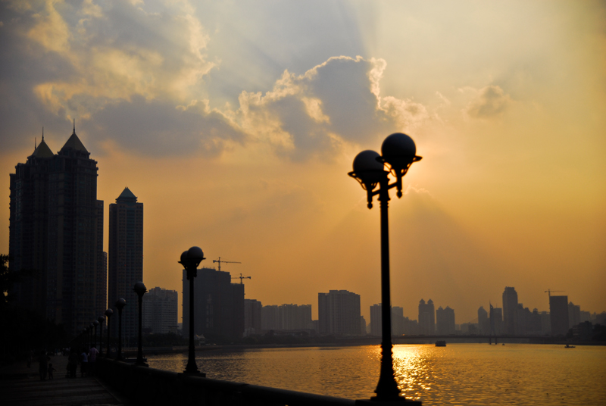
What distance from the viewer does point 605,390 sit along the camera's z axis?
6244cm

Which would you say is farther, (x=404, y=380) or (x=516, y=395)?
(x=404, y=380)

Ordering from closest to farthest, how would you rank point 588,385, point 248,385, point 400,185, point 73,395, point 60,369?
1. point 400,185
2. point 248,385
3. point 73,395
4. point 60,369
5. point 588,385

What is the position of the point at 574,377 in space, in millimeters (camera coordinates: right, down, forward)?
(36867, 23704, 77812)

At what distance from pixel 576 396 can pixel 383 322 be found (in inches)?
2289

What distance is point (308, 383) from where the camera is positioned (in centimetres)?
6588

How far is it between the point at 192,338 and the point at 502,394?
5105cm

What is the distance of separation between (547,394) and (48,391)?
51513 mm

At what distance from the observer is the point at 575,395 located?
190ft

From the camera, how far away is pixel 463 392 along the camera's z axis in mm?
58625

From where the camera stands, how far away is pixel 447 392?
58406 mm

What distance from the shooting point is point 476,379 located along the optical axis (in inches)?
2918

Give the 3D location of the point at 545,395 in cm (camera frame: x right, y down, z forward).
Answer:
(2438, 1929, 5756)

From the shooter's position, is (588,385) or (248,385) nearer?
(248,385)

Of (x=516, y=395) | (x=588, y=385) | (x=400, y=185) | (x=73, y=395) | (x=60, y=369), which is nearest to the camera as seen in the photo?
(x=400, y=185)

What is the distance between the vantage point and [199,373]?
14.3m

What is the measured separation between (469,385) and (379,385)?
65.3m

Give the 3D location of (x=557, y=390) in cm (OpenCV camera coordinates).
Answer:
(2708, 1997, 6106)

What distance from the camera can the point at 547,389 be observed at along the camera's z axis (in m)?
62.3

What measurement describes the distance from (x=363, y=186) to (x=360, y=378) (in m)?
70.0

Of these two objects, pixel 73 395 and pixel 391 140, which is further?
pixel 73 395

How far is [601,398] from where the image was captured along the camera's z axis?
183ft

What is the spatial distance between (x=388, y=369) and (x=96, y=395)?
15.8 meters
